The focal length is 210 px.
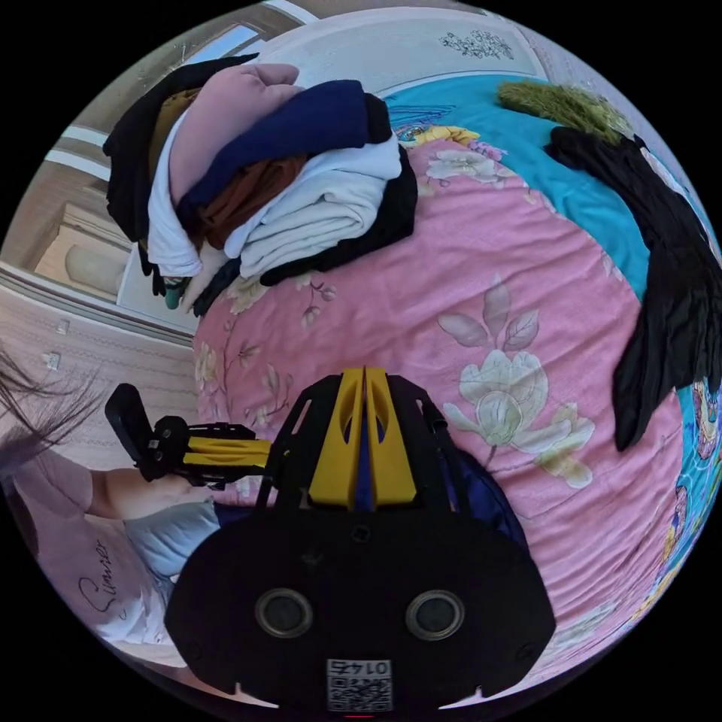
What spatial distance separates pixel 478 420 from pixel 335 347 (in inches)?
7.29

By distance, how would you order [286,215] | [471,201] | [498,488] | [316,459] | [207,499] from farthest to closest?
[207,499] > [286,215] > [471,201] > [498,488] > [316,459]

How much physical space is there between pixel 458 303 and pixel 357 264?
146mm

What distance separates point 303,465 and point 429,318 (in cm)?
19.6

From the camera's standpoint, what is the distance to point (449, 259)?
0.695 ft

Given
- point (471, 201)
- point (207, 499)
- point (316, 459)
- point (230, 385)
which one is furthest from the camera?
point (207, 499)

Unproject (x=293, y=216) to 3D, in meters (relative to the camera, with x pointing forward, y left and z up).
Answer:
(0.253, 0.101, 0.223)

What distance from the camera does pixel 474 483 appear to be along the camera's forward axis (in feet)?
0.546

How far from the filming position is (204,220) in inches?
8.44

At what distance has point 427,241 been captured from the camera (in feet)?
0.742

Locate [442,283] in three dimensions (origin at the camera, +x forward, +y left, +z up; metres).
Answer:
(0.213, -0.089, 0.094)

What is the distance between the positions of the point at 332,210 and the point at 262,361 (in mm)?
254

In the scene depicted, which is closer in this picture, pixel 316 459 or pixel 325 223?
pixel 316 459

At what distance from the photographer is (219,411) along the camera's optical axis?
378 millimetres

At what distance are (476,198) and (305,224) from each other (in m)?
0.243

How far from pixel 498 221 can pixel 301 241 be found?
0.901 ft

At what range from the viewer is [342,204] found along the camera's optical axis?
0.726 feet

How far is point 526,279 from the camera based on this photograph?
0.558ft

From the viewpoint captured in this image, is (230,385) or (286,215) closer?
(286,215)

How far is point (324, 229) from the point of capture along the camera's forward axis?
258 mm

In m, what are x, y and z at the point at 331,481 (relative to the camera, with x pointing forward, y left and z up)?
(0.062, 0.010, -0.036)

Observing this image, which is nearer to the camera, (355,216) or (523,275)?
(523,275)

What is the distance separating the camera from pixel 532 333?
16.3 cm
